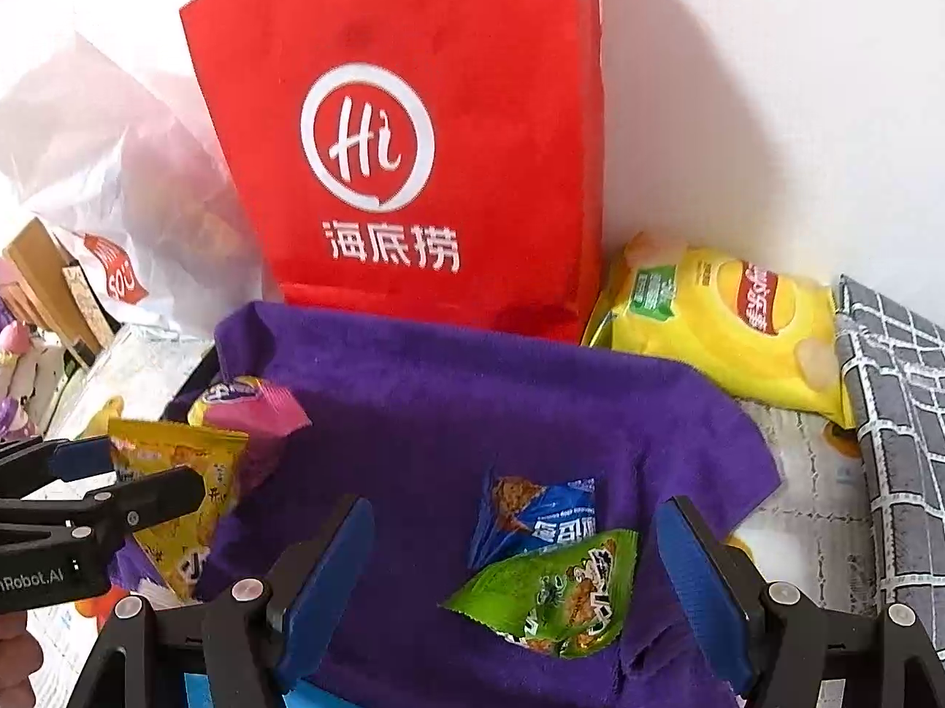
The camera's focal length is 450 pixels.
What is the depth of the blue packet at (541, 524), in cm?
21.7
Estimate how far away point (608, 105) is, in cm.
24.8
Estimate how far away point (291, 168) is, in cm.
21.8
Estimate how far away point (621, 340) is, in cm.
26.0
